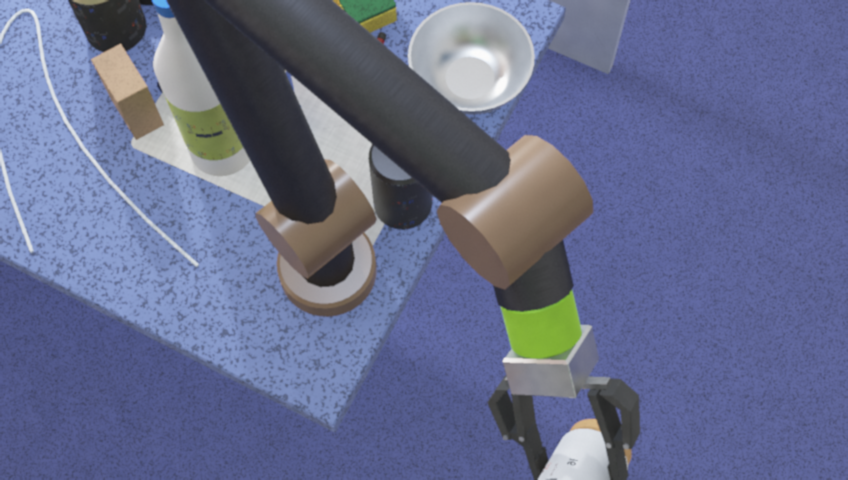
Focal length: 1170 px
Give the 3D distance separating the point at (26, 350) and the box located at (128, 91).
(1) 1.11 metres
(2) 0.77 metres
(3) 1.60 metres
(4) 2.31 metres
2
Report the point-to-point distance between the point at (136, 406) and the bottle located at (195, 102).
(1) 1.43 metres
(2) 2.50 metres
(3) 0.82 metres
3
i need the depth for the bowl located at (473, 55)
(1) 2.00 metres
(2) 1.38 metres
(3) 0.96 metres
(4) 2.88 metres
2
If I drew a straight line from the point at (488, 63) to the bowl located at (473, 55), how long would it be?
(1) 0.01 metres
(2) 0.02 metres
2
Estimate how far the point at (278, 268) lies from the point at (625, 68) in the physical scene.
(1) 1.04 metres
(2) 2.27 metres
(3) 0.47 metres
1
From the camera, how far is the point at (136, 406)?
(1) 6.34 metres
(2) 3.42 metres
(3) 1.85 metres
3
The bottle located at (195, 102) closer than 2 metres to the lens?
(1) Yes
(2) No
1
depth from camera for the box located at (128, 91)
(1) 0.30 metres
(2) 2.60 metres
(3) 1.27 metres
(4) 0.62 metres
3
